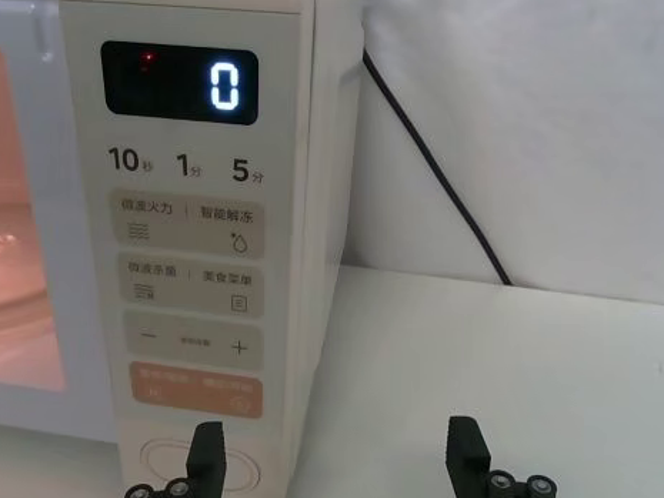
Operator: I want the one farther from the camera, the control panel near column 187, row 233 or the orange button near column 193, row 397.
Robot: the orange button
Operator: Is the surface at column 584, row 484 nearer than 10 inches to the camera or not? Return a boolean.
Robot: false
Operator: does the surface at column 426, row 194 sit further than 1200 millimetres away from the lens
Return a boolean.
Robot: false
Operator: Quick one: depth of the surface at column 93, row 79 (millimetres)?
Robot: roughly 184 millimetres
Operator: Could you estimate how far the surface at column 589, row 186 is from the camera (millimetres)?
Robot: roughly 470 millimetres
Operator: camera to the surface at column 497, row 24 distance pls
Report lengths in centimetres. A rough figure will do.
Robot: roughly 42 centimetres
